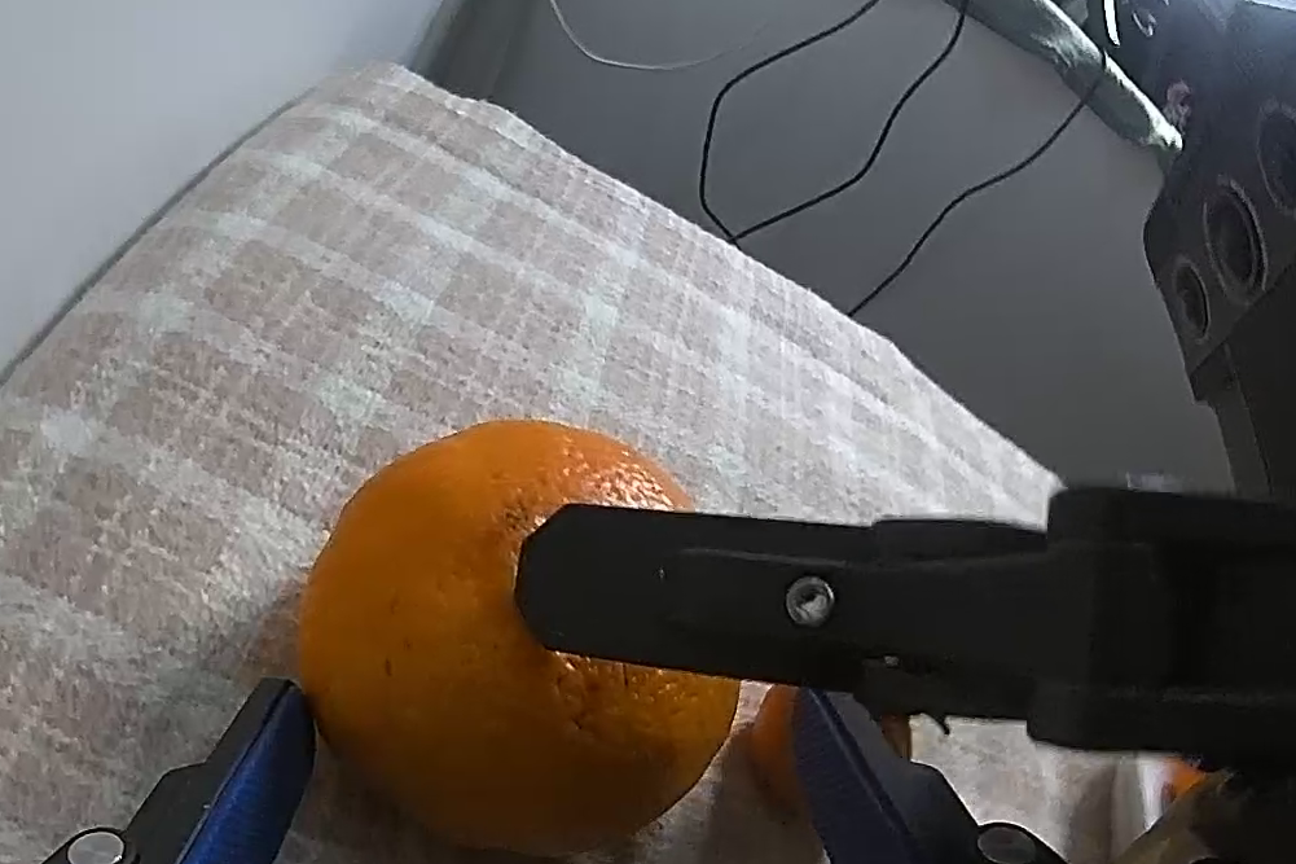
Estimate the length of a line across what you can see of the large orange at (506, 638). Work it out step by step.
Real size ≈ 6.5 cm
Edges: (453, 434), (563, 856)
Apparent size = √((563 - 453)² + (856 - 434)²) = 436 px
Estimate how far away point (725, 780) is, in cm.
15.9
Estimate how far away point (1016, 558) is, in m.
0.055
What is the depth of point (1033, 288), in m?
0.549
